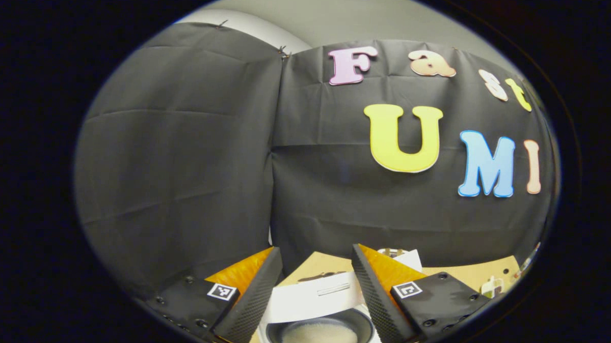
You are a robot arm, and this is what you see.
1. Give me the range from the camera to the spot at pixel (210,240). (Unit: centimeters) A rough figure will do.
63 centimeters.
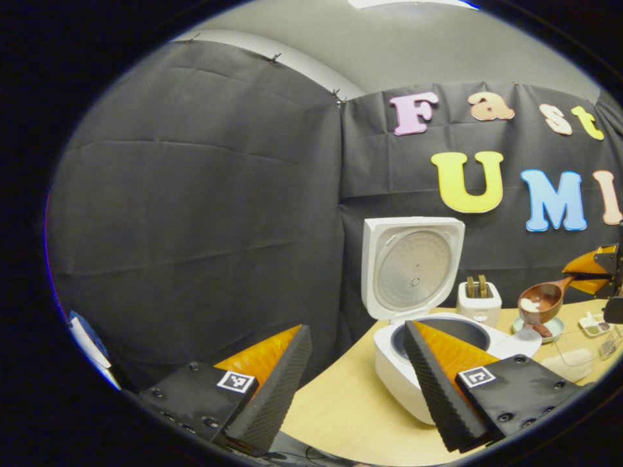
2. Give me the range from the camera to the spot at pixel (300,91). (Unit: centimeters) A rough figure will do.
95 centimeters.
